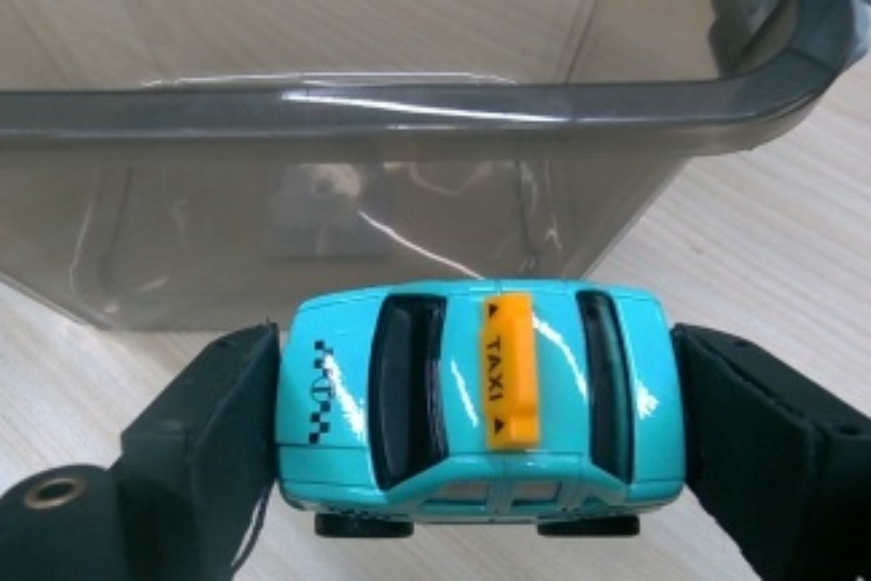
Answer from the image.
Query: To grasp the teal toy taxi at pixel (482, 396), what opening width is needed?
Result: 3.5 centimeters
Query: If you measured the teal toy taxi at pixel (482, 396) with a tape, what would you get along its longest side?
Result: 5.8 centimeters
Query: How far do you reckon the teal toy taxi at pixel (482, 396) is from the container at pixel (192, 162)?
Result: 6.6 centimeters
